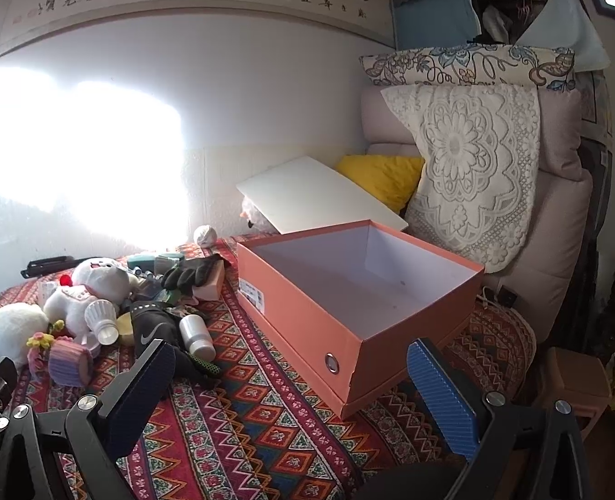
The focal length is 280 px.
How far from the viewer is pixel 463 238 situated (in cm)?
74.1

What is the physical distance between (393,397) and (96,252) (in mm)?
965

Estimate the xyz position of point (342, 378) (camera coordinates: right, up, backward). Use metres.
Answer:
(0.041, -0.142, -0.290)

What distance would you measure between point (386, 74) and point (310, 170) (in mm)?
513

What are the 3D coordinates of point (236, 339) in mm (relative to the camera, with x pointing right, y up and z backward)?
(-118, -150, -443)

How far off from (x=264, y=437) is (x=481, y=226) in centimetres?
73.5

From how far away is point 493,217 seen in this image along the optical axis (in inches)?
25.33

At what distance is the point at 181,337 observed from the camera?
1.128ft

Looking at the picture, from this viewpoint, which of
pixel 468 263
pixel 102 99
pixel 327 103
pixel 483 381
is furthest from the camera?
pixel 327 103

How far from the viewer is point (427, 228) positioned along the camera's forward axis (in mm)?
863

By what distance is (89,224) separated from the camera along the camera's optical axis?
0.728m

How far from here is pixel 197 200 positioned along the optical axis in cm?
91.3

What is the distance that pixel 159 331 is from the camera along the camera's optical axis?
12.10 inches

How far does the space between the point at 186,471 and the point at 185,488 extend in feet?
0.077

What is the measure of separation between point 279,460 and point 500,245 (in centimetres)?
72.1

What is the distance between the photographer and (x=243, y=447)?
257 millimetres

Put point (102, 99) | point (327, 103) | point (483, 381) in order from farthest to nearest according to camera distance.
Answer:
point (327, 103) → point (102, 99) → point (483, 381)

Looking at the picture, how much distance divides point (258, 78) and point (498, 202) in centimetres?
88.0

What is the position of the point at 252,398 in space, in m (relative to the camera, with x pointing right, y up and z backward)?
(-0.072, -0.197, -0.333)

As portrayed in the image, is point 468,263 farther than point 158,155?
No

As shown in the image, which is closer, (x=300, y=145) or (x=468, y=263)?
(x=468, y=263)

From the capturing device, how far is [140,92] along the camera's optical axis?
68.7 centimetres

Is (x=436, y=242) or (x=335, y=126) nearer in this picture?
(x=436, y=242)
